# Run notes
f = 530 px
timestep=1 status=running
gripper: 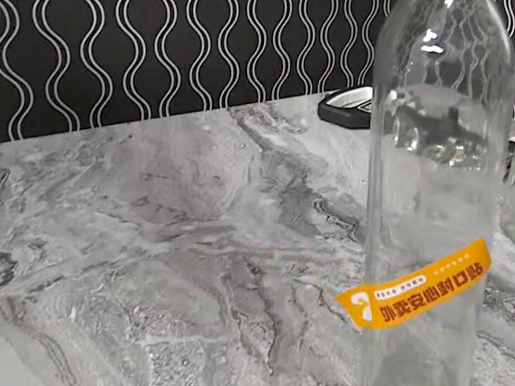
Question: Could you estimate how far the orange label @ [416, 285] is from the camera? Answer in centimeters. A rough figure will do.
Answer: 22 cm.

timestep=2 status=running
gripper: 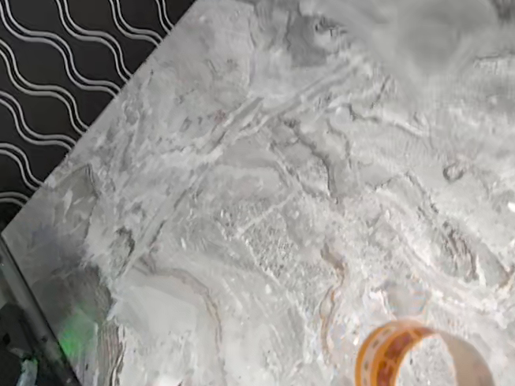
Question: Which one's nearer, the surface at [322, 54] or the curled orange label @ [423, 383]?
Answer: The curled orange label @ [423, 383].

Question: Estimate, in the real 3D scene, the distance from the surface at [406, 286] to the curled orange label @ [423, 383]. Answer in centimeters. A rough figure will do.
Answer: 5 cm.

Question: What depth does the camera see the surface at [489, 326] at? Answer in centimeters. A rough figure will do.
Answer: 24 cm.

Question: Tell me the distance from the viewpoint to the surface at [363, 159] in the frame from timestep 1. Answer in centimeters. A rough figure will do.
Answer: 58 cm.

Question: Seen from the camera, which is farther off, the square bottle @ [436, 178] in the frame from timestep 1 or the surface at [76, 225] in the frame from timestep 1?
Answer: The surface at [76, 225] in the frame from timestep 1.

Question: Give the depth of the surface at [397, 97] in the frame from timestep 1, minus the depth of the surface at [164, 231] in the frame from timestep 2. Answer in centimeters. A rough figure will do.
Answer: -27 cm.

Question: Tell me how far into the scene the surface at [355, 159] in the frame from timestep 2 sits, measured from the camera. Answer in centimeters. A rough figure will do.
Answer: 37 cm.

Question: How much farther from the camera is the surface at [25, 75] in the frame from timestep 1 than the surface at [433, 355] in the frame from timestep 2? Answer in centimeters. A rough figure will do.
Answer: 41 cm.

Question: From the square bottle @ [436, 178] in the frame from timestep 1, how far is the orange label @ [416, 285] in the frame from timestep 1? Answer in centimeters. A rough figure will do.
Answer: 5 cm.

